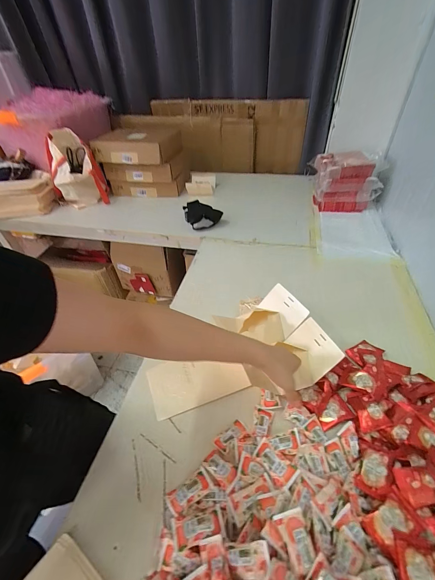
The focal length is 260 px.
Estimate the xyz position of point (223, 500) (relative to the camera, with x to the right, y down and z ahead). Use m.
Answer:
(0.009, 0.338, 0.416)

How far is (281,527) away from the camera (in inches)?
14.04

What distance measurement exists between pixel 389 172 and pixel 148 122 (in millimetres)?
1243

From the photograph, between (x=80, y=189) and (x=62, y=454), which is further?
(x=80, y=189)

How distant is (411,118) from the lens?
0.926 m

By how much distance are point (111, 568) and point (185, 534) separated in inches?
4.72

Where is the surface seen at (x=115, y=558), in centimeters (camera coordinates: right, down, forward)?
(-15.2, 40.2, 38.7)

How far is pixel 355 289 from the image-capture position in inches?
32.15

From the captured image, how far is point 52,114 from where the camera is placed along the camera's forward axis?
44.75 inches

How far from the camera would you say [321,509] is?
382 mm

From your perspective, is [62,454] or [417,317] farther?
[417,317]

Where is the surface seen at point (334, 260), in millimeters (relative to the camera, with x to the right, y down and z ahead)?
(408, -102, 901)

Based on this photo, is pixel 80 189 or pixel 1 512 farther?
pixel 80 189

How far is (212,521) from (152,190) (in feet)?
4.090

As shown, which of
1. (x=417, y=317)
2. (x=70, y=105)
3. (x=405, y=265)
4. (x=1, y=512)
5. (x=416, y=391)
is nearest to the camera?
(x=1, y=512)

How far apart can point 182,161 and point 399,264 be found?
105.3 centimetres

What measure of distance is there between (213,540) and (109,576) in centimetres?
15.9

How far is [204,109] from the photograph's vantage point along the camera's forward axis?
1.385 metres

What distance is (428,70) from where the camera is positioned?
32.89 inches

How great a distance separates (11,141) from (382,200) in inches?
64.96

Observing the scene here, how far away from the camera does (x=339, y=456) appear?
45.3 cm

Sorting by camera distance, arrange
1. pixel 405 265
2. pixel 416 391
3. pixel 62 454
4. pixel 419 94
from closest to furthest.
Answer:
pixel 62 454, pixel 416 391, pixel 405 265, pixel 419 94

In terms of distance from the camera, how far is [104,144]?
112.0 centimetres
